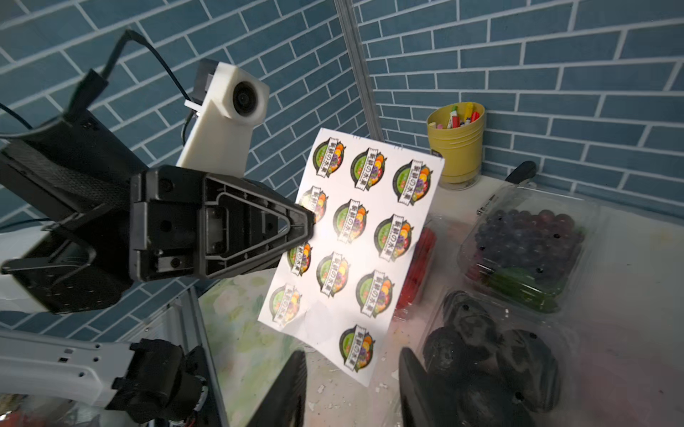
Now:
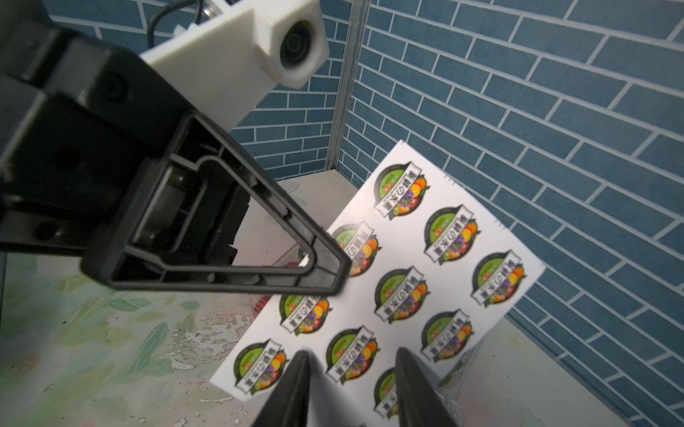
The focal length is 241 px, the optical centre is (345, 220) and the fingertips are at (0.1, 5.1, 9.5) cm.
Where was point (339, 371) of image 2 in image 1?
[328, 288]
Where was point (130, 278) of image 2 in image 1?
[214, 271]
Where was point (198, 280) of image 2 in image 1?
[241, 259]
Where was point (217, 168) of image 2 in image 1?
[227, 197]
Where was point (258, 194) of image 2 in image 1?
[251, 201]
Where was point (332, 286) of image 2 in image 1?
[305, 233]
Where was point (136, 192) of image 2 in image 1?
[199, 229]
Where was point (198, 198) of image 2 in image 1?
[227, 218]
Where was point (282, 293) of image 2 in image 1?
[285, 250]
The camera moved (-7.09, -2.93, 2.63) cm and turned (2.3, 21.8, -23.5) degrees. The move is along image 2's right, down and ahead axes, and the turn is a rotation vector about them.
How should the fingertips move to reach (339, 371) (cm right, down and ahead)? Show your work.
In image 1: (328, 288)
Lens distortion: small
Without the rotation = (328, 288) rotated by (-2.3, -21.8, 23.5) degrees = (197, 273)
Parallax in x = 197 - 339 = -142 px
Pixels from centre = 197 - 345 = -148 px
Depth = (focal length · move right - pixels from centre · move ahead) / parallax = (241 · (-7.09) - (-148) · 2.63) / (-142) = (-1708.69 - (-389.24)) / (-142) = -1319.45 / (-142) = 9.3 cm
Right of the camera ≈ -0.2 cm
Down from the camera ≈ 5.4 cm
From the fingertips = (right, down, depth) - fingertips = (-0.2, 5.4, 9.3) - (0.1, 5.1, 9.5) = (-0.3, 0.3, -0.2) cm
Is that point where the fingertips would close? yes
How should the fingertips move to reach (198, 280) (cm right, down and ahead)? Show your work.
In image 1: (241, 259)
Lens distortion: small
Without the rotation = (241, 259) rotated by (-2.3, -21.8, 23.5) degrees = (92, 201)
Parallax in x = 92 - 198 = -106 px
Pixels from centre = 92 - 345 = -253 px
Depth = (focal length · move right - pixels from centre · move ahead) / parallax = (241 · (-7.09) - (-253) · 2.63) / (-106) = (-1708.69 - (-665.39)) / (-106) = -1043.3 / (-106) = 9.8 cm
Right of the camera = (x - centre x) · depth / focal length = (198 - 345) · 9.8 / 241 = -6.0 cm
Down from the camera = (y - centre y) · depth / focal length = (280 - 220) · 9.8 / 241 = 2.4 cm
From the fingertips = (right, down, depth) - fingertips = (-6.0, 2.4, 9.8) - (0.1, 5.1, 9.5) = (-6.1, -2.7, 0.3) cm
Is that point where the fingertips would close? no
